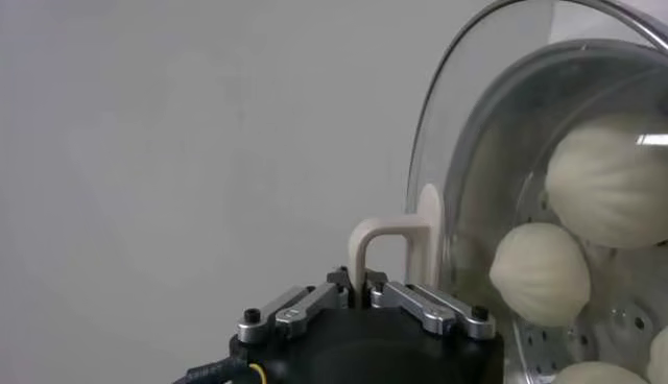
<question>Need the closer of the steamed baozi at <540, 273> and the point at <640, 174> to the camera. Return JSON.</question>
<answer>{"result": "point at <640, 174>"}</answer>
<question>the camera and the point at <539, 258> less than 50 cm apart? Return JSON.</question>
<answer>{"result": true}</answer>
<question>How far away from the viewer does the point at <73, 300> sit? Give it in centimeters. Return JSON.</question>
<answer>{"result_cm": 53}</answer>
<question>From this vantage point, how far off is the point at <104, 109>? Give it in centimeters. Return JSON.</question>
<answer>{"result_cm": 49}</answer>
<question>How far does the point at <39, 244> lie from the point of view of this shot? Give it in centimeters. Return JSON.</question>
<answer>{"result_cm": 52}</answer>
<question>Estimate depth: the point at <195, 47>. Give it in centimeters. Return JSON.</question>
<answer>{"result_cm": 48}</answer>
